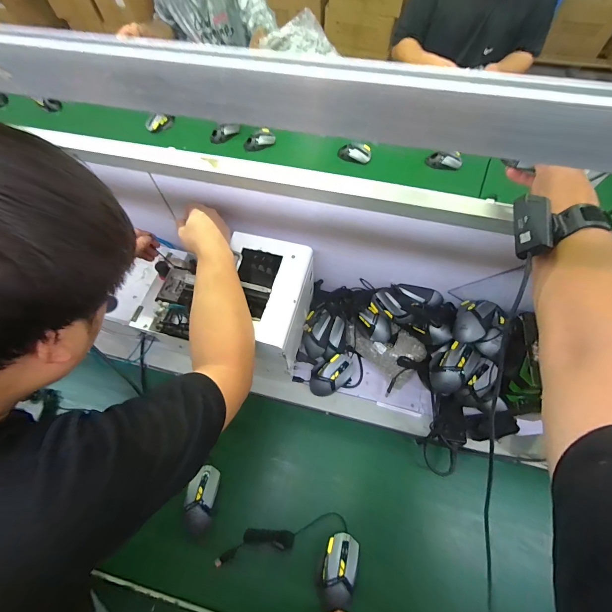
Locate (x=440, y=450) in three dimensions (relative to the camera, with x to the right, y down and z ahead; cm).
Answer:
(31.8, 34.1, 73.4)

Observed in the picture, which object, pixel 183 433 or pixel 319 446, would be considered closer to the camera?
pixel 183 433

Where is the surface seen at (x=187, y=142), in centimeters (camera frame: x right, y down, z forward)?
(-48.9, -67.3, 127.9)

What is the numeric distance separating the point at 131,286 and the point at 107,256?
678 millimetres

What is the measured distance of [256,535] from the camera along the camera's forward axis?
0.667 m

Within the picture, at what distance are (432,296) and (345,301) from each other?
205mm

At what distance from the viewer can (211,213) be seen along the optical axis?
590 millimetres

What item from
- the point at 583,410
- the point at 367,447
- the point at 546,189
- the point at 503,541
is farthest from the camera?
the point at 367,447

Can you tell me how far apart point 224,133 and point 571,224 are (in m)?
1.221

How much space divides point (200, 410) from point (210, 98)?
34.4 centimetres

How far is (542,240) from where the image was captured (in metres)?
0.340

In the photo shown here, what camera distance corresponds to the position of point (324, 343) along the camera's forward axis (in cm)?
75.3

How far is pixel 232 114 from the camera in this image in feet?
0.399

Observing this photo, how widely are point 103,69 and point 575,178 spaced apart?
477 millimetres

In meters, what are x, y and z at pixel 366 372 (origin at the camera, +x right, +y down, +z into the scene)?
(0.156, 0.172, 0.805)

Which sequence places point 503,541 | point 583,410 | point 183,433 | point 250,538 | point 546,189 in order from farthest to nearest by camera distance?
point 250,538 → point 503,541 → point 546,189 → point 183,433 → point 583,410

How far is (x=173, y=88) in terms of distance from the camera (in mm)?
119

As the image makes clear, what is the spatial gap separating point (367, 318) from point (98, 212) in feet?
1.912

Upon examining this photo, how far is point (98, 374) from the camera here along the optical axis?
81.0 cm

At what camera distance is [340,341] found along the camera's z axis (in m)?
0.761

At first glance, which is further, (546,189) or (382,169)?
(382,169)

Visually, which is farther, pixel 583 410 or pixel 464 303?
pixel 464 303

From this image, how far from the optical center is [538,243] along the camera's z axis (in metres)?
0.342
